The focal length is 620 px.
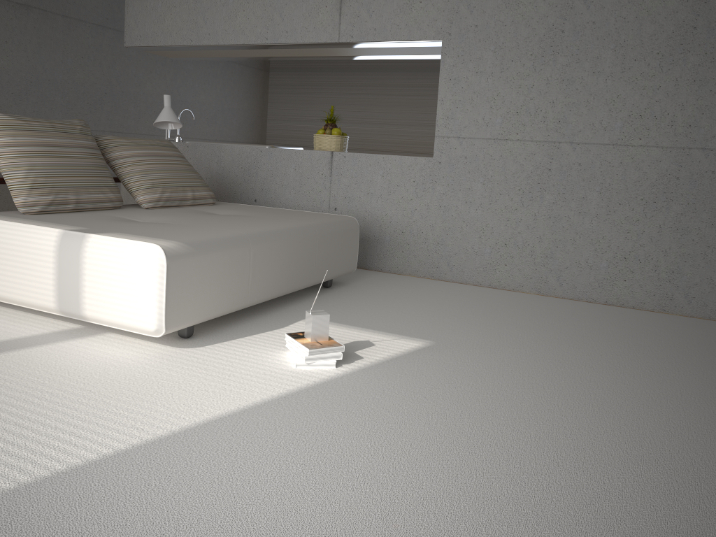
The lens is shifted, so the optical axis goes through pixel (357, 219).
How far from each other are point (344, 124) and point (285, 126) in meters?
1.10

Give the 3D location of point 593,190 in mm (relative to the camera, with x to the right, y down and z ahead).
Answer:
(1755, -213, 4611)

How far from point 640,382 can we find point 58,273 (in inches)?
114

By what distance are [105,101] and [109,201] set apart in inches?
150

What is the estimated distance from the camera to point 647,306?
4.50m

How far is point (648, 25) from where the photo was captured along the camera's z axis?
4384mm

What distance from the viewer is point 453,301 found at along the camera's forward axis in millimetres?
4414

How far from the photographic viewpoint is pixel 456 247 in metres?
5.08

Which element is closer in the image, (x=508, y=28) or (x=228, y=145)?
(x=508, y=28)

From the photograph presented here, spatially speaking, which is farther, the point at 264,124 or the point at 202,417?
the point at 264,124

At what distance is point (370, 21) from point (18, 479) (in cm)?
440

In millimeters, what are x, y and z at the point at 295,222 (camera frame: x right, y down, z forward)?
(-419, 20, 4139)

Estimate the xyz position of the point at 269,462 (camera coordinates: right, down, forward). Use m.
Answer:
(-0.28, 0.77, 1.96)

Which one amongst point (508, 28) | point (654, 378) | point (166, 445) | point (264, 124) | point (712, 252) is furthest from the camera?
point (264, 124)

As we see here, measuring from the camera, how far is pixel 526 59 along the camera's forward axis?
15.6 ft

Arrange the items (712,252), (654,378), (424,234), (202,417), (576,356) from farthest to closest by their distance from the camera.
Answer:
(424,234) → (712,252) → (576,356) → (654,378) → (202,417)

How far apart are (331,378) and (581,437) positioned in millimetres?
1045

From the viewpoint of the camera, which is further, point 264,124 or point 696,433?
point 264,124

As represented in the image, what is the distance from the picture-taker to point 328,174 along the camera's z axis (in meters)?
5.53

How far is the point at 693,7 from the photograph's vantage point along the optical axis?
4259 millimetres

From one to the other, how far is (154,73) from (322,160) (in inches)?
147

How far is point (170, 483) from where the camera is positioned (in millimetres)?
1801

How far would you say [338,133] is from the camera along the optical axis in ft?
19.0
